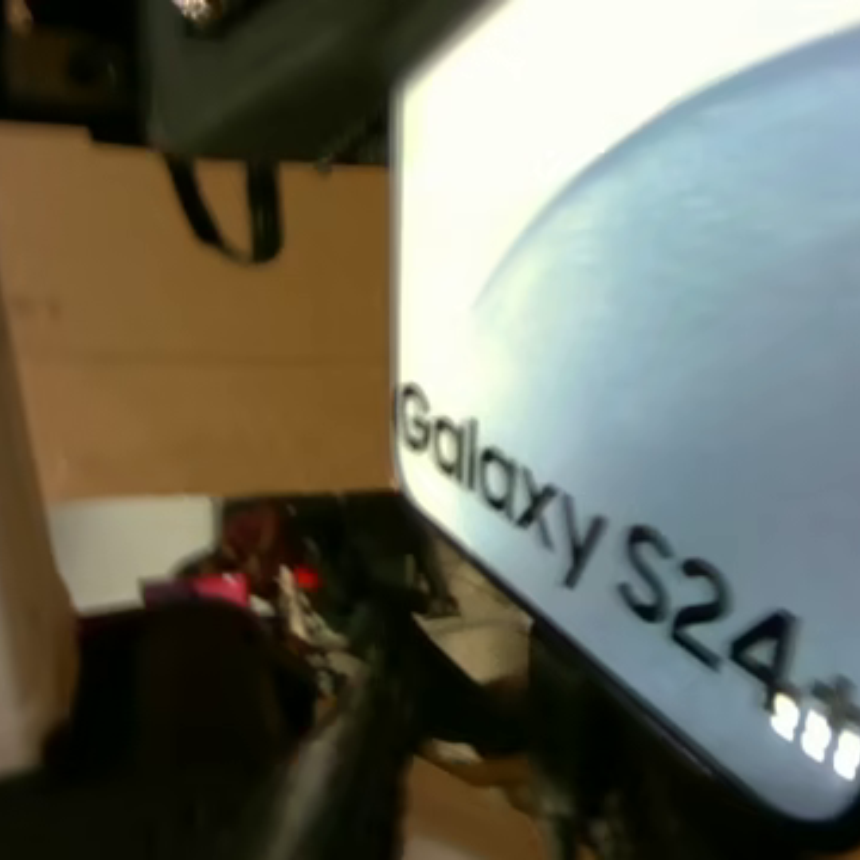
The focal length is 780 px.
Q: In a straight line, how far is the phone located at column 696, row 526 from the fingertips? No need to be exact. Tell me briefly.
A: About 45 mm straight-line.
